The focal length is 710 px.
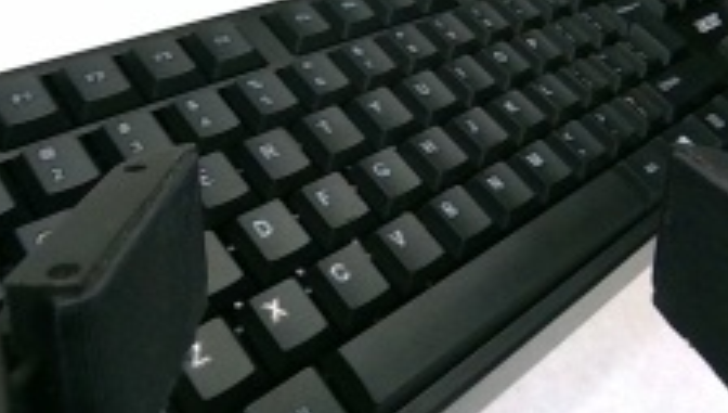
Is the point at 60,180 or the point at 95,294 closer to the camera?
the point at 95,294

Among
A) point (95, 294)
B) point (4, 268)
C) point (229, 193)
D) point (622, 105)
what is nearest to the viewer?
point (95, 294)

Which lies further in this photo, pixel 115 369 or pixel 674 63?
pixel 674 63

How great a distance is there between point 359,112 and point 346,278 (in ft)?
0.18

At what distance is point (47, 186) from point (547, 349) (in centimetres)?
13.2

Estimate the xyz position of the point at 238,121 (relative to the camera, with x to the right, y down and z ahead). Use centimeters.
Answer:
(-3.2, -2.2, 18.2)

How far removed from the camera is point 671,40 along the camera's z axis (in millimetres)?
274

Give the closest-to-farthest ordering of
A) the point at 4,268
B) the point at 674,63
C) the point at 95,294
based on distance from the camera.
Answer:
1. the point at 95,294
2. the point at 4,268
3. the point at 674,63

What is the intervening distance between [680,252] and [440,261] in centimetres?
8.6

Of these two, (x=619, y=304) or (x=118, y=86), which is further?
(x=619, y=304)

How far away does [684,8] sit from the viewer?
0.30m

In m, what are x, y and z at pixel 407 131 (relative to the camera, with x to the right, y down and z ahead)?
(0.013, -0.022, 0.203)

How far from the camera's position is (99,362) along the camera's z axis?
0.07m

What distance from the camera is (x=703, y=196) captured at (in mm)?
89

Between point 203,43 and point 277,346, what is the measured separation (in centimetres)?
9.1

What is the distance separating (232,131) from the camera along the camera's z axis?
18.1 cm

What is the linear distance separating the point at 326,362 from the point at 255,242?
0.03 meters

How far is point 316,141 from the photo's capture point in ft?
0.61

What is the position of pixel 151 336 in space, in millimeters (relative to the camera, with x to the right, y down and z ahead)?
(-24, 14, 81)

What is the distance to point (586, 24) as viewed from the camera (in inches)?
10.37

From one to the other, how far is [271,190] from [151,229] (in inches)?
3.82

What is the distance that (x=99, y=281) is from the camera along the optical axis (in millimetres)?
67

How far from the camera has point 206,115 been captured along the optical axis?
0.18m
